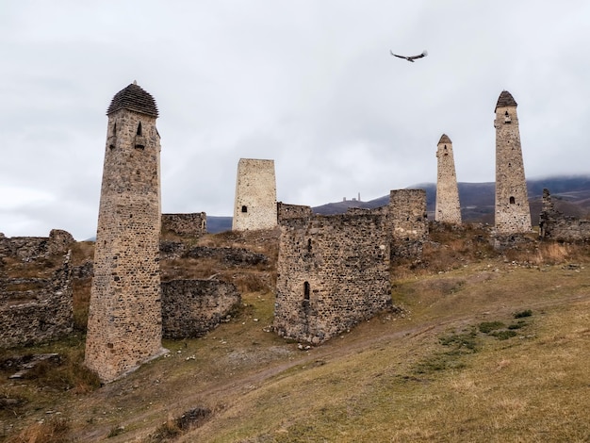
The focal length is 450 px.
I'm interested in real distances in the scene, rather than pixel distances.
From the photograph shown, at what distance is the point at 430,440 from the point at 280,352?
455 inches

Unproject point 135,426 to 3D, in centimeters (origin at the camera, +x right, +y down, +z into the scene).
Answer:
(-489, 627, 1379)

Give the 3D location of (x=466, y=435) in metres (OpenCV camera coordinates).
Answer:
(2.92, 3.66, 7.69)

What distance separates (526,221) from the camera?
32438 mm

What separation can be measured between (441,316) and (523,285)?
187 inches

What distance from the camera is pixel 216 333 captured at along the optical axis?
889 inches

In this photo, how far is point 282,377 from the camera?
15.4 metres

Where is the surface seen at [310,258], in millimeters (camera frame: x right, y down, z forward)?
(705, 1689, 20438)

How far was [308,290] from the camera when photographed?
20.4 metres

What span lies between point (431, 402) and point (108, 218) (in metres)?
15.6

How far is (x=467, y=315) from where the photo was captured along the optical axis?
1833 cm

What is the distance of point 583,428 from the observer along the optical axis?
703 centimetres

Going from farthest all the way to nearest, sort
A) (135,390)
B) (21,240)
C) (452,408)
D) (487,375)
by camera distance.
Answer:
(21,240) → (135,390) → (487,375) → (452,408)

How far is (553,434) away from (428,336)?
27.4ft

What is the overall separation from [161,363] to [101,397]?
2.80 m

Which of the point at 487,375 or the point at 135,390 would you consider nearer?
the point at 487,375

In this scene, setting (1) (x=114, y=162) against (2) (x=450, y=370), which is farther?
(1) (x=114, y=162)

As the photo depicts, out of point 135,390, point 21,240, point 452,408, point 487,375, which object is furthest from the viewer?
point 21,240

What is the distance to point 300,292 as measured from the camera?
67.4 feet

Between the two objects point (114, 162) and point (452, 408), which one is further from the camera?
point (114, 162)

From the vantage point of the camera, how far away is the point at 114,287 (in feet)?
63.3

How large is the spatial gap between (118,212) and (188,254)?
13.9 metres

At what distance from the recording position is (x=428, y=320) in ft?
62.2
